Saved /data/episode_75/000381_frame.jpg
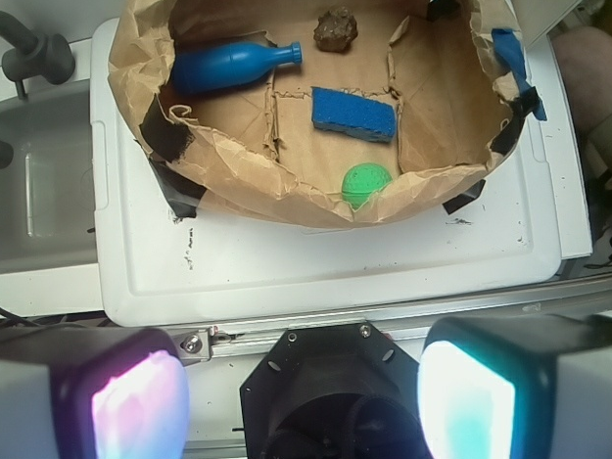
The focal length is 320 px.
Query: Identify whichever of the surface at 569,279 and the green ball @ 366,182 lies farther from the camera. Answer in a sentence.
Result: I'd go with the surface at 569,279.
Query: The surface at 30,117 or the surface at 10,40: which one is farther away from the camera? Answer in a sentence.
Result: The surface at 30,117 lies farther out.
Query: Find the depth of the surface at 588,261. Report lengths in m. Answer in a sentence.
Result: Its depth is about 0.288m.
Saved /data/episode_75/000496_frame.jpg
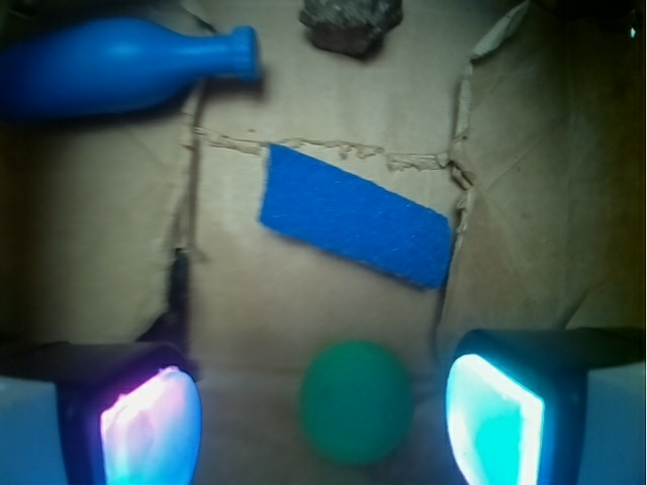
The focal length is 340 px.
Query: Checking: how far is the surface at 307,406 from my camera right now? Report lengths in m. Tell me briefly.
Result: 0.110m or so.
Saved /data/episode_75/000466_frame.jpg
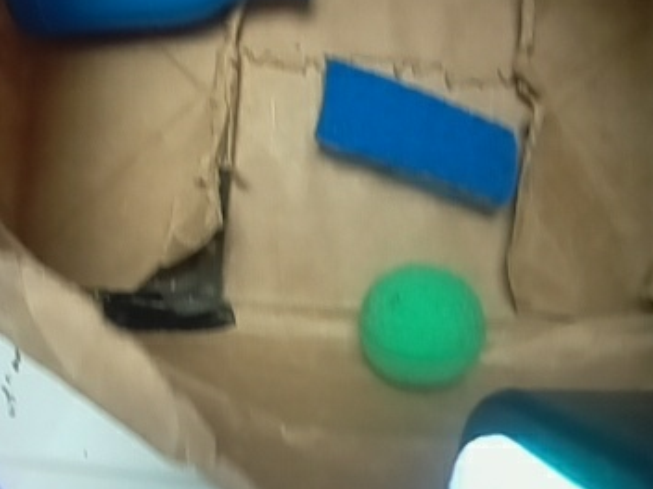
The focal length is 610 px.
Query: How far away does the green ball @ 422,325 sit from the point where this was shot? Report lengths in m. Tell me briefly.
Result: 0.201m.
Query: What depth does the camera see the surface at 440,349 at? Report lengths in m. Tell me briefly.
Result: 0.200m or so.
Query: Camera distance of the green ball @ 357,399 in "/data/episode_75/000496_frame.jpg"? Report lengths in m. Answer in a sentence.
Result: It's about 0.107m away.
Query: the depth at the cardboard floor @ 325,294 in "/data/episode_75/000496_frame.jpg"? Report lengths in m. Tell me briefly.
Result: 0.137m or so.
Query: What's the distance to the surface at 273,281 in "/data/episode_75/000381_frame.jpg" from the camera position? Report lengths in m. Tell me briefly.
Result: About 0.279m.
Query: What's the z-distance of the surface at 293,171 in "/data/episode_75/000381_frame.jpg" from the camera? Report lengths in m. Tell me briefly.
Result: Somewhere near 0.281m.
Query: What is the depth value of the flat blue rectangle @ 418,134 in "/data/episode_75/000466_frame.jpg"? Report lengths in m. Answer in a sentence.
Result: That's 0.215m.
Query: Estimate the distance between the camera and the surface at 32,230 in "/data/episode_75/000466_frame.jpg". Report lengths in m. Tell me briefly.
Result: Close to 0.226m.
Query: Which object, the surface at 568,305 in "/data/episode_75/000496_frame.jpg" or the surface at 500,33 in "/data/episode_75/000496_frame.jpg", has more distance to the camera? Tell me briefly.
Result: Probably the surface at 568,305 in "/data/episode_75/000496_frame.jpg".
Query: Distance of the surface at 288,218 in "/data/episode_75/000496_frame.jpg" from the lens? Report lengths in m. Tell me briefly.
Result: About 0.116m.
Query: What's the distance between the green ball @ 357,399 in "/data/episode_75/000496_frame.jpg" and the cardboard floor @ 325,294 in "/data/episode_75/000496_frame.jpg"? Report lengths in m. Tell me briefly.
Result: ~0.043m
